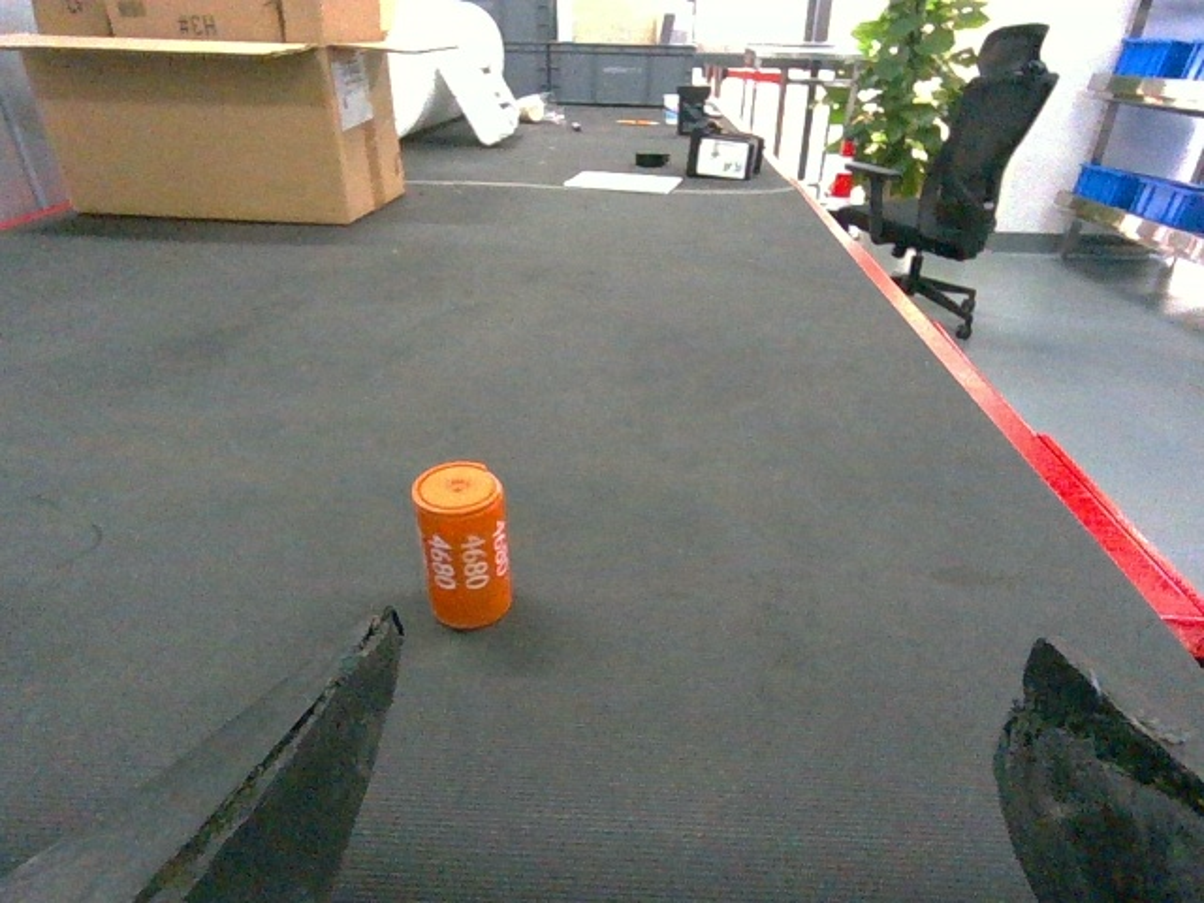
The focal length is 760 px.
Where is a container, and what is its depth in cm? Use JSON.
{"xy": [458, 497], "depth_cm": 37.6}
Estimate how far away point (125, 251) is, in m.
1.027
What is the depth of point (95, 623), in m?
0.409
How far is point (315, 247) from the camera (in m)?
1.063
